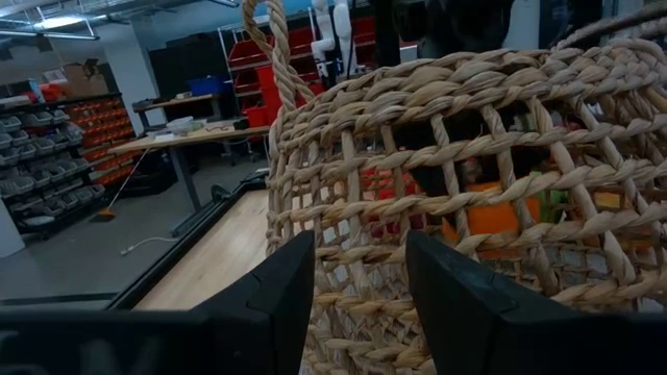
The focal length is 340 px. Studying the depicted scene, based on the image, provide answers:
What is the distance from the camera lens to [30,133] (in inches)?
134.09

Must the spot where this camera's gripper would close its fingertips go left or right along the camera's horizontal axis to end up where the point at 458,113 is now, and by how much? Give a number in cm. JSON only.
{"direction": "right", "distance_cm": 4.5}

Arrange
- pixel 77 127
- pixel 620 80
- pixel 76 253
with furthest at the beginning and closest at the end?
pixel 77 127, pixel 76 253, pixel 620 80

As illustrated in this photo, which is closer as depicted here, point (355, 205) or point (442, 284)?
point (442, 284)

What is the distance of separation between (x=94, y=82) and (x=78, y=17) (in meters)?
0.879

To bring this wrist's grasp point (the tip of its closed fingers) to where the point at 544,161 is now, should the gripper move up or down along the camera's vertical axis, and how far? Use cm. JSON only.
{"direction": "up", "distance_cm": 3.2}

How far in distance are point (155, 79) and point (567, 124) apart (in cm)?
538.3

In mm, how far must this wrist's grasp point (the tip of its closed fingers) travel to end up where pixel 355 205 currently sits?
44

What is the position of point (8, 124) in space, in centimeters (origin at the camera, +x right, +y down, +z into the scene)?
(-319.4, -64.4, 326.1)

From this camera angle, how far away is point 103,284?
7.292ft

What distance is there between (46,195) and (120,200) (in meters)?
0.734

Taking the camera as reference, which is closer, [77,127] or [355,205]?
[355,205]

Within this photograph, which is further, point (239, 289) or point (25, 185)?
point (25, 185)

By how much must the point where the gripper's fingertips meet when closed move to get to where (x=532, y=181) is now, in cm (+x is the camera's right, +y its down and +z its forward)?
(6.8, -2.2, 2.4)

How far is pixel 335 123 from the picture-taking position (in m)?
0.168

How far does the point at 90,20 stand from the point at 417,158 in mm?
5895

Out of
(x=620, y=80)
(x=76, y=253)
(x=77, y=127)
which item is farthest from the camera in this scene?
(x=77, y=127)

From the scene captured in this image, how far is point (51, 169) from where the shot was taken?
3499 millimetres

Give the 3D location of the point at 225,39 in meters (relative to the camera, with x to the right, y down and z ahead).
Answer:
(-1.432, -1.960, 4.342)

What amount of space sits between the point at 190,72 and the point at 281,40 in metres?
4.914

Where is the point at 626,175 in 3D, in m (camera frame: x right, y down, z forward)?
(0.118, -0.006, 0.136)

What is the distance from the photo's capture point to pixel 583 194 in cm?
13.3

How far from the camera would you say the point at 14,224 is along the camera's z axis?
3.089 meters

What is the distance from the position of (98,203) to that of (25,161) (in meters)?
0.761

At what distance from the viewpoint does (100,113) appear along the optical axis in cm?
422.0

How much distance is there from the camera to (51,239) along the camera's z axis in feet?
10.655

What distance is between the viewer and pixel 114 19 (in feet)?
14.747
